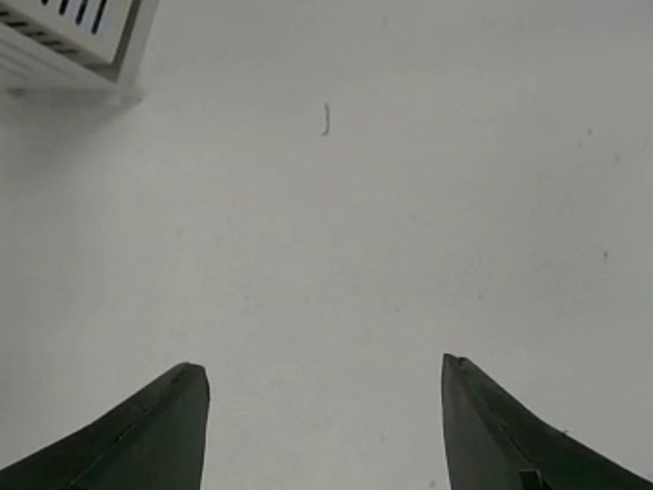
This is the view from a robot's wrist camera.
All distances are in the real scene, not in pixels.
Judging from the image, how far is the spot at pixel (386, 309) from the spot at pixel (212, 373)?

About 12.3 centimeters.

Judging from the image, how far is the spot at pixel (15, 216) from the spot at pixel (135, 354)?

About 20.1 centimeters.

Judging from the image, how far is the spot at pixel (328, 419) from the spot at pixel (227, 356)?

About 8.3 centimeters.

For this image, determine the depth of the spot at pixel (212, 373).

Its depth is about 43.7 centimeters.

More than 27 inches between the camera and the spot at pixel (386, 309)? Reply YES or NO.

NO

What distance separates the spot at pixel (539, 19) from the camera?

About 36.6 centimeters from the camera.

